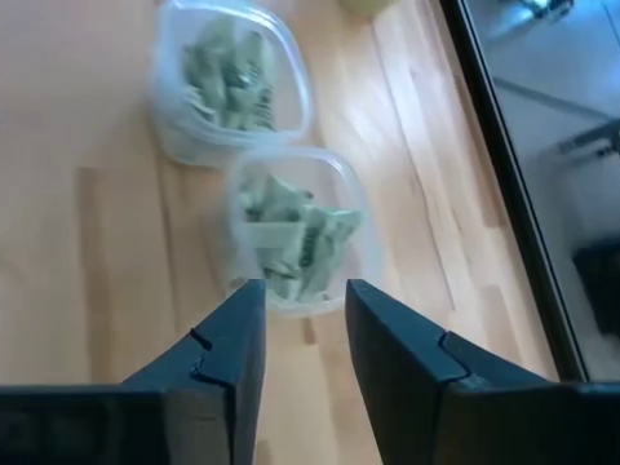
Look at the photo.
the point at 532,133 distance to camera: 2534 mm
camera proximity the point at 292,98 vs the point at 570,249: The point at 292,98
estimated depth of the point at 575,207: 2547 mm
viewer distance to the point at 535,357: 398 mm
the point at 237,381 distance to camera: 59 mm
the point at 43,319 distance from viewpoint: 179 mm
